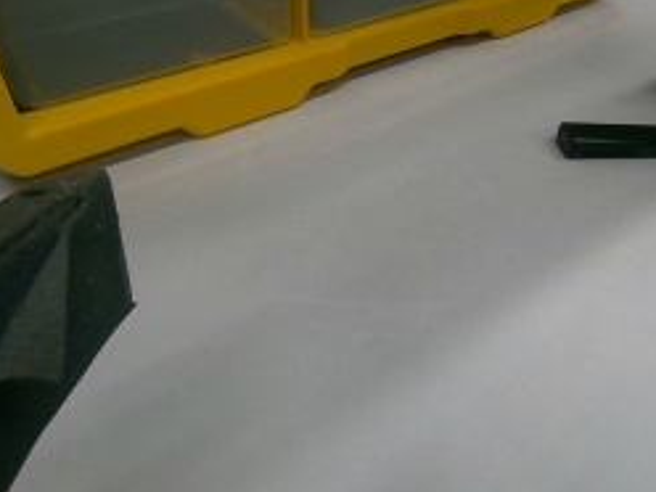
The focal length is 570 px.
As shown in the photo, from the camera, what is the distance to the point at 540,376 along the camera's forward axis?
0.160 m

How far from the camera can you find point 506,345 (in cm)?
16.9

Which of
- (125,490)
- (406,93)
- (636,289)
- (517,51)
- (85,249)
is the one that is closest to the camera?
(85,249)

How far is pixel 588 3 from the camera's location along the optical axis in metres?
0.378

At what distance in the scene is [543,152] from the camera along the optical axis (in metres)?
0.244

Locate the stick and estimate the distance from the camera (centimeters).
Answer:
(628, 141), 23.5 centimeters

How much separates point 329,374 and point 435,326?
0.119 feet

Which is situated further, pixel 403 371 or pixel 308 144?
pixel 308 144

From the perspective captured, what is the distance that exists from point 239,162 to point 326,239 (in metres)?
0.058

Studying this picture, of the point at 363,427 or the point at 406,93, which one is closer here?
the point at 363,427

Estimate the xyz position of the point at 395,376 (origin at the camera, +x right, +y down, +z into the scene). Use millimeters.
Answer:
(19, 37, 161)

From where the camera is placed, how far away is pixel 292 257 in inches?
7.71

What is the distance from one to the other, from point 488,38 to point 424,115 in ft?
0.339

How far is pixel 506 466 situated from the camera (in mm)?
141

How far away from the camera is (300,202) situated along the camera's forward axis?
217 millimetres

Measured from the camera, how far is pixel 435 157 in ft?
0.790

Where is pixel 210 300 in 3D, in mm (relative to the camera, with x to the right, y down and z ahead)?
(-36, 17, 182)

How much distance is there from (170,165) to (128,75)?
3.7 cm
